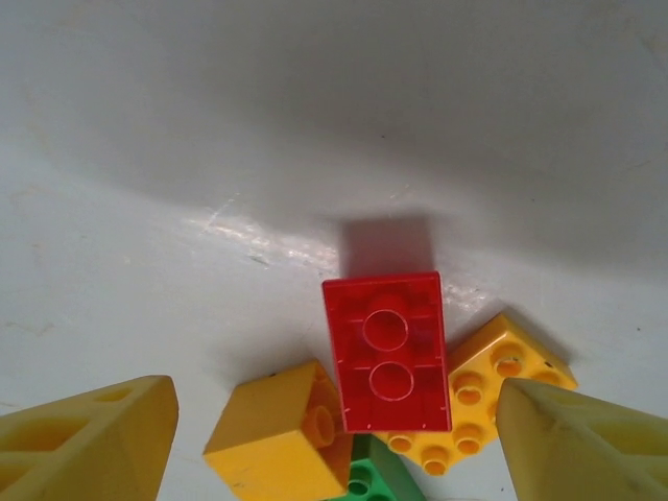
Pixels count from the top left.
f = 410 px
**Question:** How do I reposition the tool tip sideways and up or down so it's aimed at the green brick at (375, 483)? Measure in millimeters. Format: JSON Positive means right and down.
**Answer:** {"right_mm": 14, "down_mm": 65}

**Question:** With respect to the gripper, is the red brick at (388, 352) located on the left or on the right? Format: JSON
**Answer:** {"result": "right"}

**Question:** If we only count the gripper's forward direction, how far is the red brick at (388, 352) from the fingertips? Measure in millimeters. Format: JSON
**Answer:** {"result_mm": 22}

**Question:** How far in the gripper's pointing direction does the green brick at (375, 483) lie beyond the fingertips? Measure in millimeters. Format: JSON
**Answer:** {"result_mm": 22}

